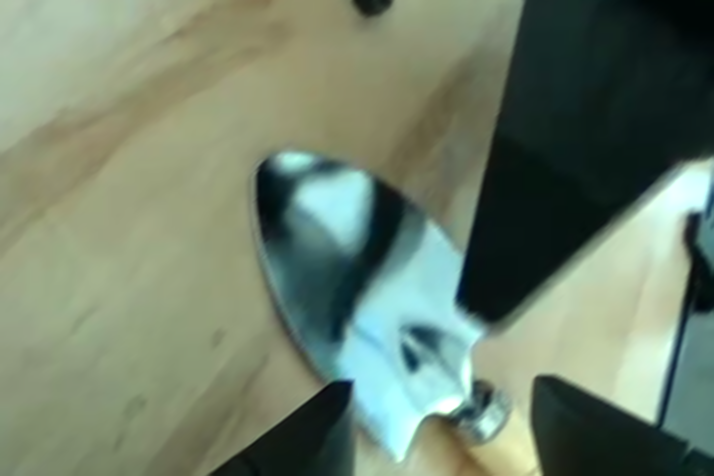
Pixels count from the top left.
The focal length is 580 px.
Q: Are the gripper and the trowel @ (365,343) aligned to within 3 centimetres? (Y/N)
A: Y
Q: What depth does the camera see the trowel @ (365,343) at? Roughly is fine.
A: approx. 12 centimetres
